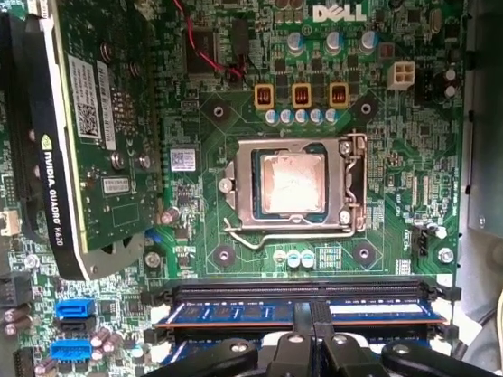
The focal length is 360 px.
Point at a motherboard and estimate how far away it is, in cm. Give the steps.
Location: (274, 143)
Endpoints: (1, 197), (458, 197)
Span in pixels = 458 - 1 = 457 px
Real span ≈ 24.3 cm
Depth = focal length * real span / span in pixels = 360 * 24.3 / 457 = 19.1 cm
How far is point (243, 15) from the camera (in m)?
0.176
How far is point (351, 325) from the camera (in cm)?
17.1
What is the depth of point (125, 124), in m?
0.147
